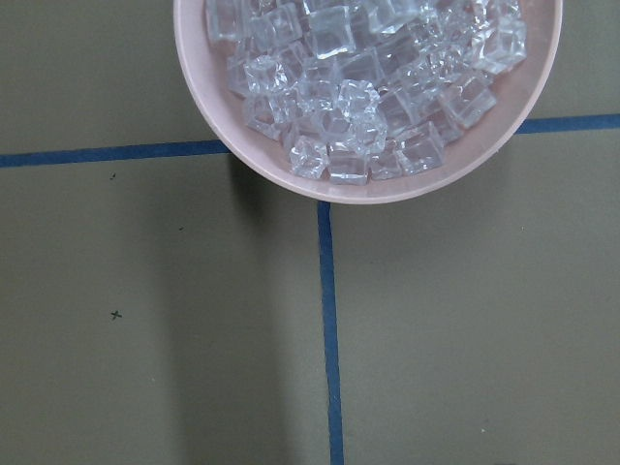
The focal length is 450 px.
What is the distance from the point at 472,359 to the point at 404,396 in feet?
0.192

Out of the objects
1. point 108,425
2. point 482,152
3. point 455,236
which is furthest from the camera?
point 108,425

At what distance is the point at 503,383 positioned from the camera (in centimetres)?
33.9

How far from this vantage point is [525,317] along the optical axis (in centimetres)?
33.5

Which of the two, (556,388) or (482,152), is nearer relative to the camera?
(482,152)

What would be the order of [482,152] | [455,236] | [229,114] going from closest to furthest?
[482,152], [229,114], [455,236]

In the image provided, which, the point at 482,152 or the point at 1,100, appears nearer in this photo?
the point at 482,152

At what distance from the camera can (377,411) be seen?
0.345m

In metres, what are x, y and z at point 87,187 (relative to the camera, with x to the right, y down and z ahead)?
(-0.172, -0.034, 0.345)

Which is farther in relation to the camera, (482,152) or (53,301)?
(53,301)

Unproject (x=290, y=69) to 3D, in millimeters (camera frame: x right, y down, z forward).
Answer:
(-13, -99, 273)

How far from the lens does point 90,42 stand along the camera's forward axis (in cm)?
33.8

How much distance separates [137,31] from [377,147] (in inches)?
8.13

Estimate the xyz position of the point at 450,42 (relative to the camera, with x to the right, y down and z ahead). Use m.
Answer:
(0.083, -0.113, 0.267)

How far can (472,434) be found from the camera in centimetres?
34.3

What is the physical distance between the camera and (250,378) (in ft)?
1.143

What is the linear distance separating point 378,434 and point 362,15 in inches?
11.68

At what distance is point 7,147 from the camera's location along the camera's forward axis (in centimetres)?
34.6

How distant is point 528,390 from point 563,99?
218 mm

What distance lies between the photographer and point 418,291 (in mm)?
338

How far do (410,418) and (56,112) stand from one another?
0.358 meters

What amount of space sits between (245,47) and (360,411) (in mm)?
273

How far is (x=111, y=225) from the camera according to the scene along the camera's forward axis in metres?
0.346
